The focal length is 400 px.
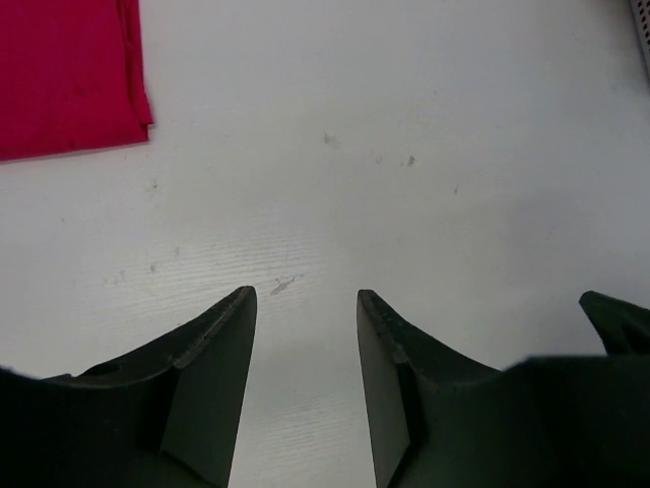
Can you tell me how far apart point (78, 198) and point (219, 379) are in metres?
0.39

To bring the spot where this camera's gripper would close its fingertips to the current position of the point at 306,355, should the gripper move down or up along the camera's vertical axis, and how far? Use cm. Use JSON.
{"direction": "down", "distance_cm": 9.0}

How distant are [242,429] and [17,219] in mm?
308

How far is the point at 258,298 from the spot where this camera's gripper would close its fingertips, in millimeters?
266

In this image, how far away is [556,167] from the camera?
466 mm

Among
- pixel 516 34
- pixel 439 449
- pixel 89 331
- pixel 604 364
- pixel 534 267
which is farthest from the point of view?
pixel 516 34

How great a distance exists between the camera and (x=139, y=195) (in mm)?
411

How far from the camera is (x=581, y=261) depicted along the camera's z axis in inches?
17.77

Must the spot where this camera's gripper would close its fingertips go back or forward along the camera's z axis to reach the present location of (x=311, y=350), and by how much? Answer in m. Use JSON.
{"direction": "forward", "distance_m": 0.255}

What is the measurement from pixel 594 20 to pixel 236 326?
0.62m

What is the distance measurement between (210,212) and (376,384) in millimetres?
342

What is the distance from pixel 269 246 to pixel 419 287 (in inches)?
6.53

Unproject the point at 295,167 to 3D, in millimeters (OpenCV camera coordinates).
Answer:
(-29, -90, 433)

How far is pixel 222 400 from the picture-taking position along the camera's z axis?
103 mm

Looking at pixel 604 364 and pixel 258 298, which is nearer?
pixel 604 364

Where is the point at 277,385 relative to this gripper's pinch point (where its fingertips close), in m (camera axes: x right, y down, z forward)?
(-0.038, 0.118, 0.246)

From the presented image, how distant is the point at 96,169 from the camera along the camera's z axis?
410 mm

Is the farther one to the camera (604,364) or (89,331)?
(89,331)

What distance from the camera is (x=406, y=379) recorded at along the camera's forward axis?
7.3 centimetres

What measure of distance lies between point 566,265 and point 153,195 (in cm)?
46.1

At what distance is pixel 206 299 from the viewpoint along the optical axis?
1.317 feet

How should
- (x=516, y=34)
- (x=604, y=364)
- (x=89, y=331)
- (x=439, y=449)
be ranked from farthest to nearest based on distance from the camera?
(x=516, y=34)
(x=89, y=331)
(x=439, y=449)
(x=604, y=364)

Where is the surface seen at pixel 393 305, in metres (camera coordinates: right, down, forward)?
(0.076, 0.058, 0.420)

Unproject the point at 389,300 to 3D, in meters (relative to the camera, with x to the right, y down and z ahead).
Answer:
(0.072, 0.053, 0.420)

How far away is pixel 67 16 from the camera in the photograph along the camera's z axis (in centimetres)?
41.6

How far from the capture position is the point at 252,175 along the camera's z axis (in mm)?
426
